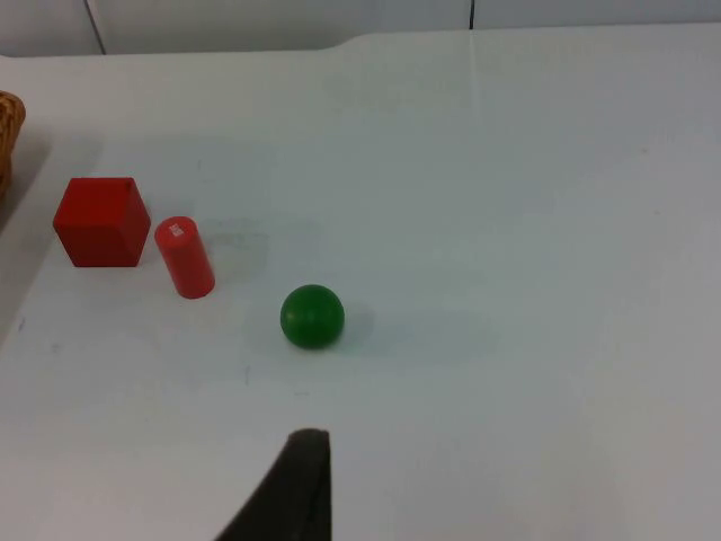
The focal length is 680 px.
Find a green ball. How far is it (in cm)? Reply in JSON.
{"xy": [312, 317], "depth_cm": 44.8}
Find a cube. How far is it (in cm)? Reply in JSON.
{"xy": [103, 221], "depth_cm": 49.2}
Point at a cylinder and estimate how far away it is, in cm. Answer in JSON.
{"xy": [186, 257], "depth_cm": 47.1}
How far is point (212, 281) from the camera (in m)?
0.51
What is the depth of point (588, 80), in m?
0.66
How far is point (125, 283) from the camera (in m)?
0.52
